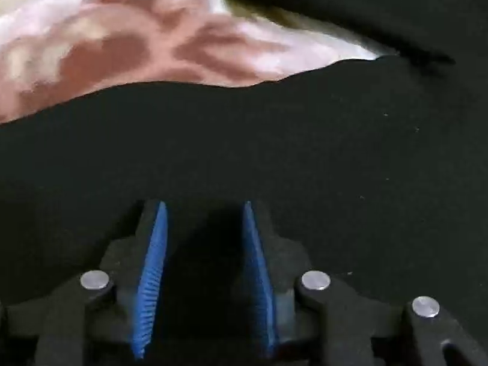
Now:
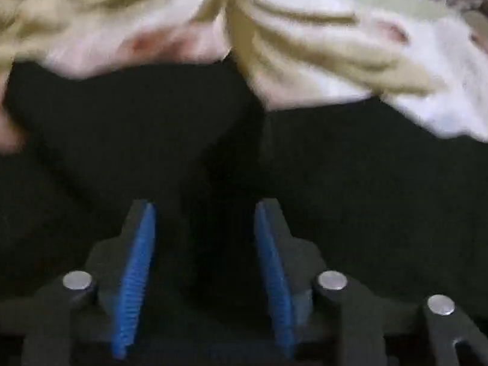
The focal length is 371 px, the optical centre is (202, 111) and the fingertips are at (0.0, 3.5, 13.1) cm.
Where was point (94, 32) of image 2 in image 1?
out of view
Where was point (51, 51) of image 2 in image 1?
[2, 12]
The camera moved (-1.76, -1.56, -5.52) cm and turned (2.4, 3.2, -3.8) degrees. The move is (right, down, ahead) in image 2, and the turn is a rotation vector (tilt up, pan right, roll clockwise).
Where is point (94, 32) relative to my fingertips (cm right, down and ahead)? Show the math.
Same point in image 1: out of view, so can't triangulate
Estimated depth: about 26.0 cm
Right of the camera: about -7.9 cm
Down from the camera: about -5.8 cm
Offset = (right, down, depth) - fingertips = (-7.9, -5.8, 26.0) - (0.0, 3.5, 13.1) = (-7.9, -9.3, 12.9) cm
Would closing now pinch that exact spot? no
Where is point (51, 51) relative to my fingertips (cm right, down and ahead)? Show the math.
Same point in image 1: (2, 12)
Lens distortion: too large to triangulate
Estimated depth: about 23.5 cm
Right of the camera: about -10.2 cm
Down from the camera: about -4.0 cm
Offset = (right, down, depth) - fingertips = (-10.2, -4.0, 23.5) - (0.0, 3.5, 13.1) = (-10.2, -7.5, 10.4) cm
Would closing now pinch that exact spot? no
